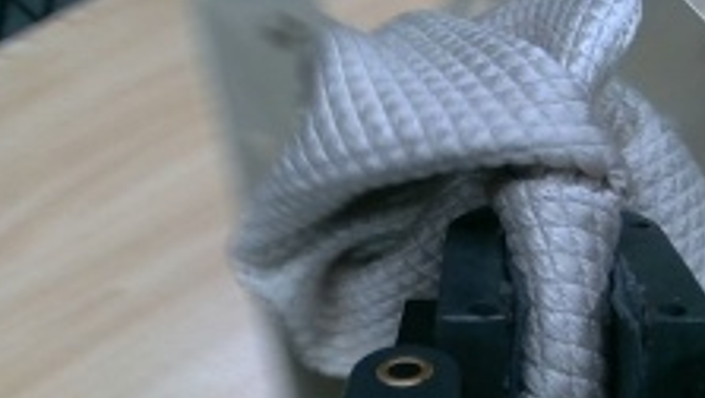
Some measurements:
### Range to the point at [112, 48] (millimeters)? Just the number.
406

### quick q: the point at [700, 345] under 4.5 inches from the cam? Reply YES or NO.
YES.

